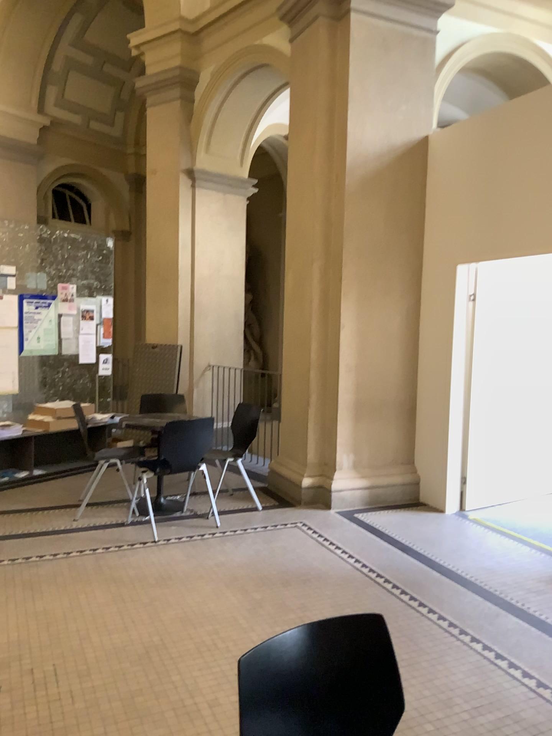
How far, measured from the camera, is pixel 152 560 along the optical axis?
3.75 metres

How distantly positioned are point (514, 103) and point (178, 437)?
10.9ft

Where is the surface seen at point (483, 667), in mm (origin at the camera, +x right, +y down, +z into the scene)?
(901, 1318, 2674)

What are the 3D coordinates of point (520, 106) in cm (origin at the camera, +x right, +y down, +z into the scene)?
(168, -179, 422)

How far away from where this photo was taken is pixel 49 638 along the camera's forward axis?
2816mm

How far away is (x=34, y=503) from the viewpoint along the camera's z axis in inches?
186

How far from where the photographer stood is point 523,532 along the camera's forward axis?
14.1ft

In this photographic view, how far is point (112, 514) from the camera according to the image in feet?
14.9

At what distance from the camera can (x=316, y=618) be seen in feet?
10.3

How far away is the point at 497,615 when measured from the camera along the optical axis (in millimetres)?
3160

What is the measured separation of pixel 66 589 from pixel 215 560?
2.94ft

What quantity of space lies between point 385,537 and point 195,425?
154 centimetres

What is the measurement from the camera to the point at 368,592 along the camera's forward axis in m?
3.41

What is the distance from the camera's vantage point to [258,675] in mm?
1268

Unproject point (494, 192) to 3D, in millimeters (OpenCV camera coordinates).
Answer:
(1582, -1261, 4445)

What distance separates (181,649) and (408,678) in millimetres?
1000
